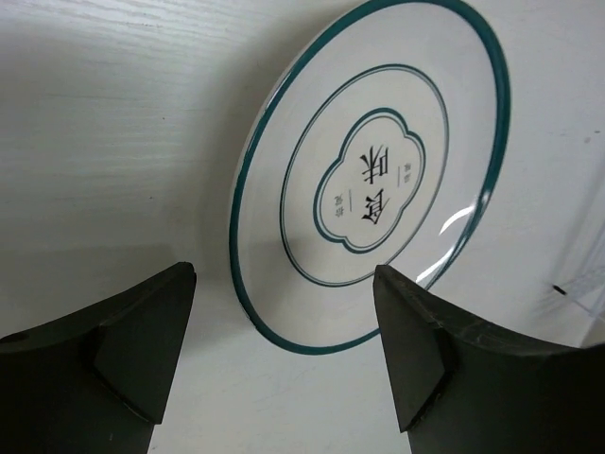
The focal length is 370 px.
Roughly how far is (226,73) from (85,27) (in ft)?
0.162

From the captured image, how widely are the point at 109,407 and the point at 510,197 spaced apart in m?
0.330

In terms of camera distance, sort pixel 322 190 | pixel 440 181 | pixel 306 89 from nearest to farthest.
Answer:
pixel 306 89, pixel 322 190, pixel 440 181

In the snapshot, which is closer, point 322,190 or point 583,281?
point 322,190

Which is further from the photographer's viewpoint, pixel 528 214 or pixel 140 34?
pixel 528 214

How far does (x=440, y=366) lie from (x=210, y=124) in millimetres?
122

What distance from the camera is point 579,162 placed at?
14.22 inches

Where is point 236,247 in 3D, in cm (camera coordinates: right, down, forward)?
(-2.7, 0.8, 17.4)

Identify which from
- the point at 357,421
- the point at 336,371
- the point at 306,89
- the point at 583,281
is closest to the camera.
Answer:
the point at 306,89

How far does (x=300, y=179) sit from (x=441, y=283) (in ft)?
0.632

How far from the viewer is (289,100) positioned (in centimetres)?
15.8

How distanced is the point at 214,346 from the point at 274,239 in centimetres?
7.1

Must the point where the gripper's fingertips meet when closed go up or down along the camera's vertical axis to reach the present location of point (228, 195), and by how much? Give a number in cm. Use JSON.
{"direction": "up", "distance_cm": 3.3}

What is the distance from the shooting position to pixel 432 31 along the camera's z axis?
0.180 metres

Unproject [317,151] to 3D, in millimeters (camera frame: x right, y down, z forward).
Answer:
(10, -38, 178)

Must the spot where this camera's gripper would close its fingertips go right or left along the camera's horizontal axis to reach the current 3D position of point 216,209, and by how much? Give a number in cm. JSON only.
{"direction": "left", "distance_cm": 3.1}

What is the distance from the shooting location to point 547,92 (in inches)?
10.90

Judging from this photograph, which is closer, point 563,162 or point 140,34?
point 140,34

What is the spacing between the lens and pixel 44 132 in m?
0.123

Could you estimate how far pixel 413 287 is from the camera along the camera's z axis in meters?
0.114

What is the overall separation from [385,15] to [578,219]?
0.398m

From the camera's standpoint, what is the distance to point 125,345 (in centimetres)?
9.3

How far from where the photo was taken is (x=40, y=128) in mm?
122

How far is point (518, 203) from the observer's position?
327mm

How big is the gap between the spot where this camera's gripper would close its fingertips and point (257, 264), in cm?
4.0

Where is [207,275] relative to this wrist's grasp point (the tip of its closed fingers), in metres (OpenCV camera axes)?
(-0.038, 0.005, 0.033)

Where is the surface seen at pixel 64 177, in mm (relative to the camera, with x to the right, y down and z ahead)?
(-83, -19, 132)
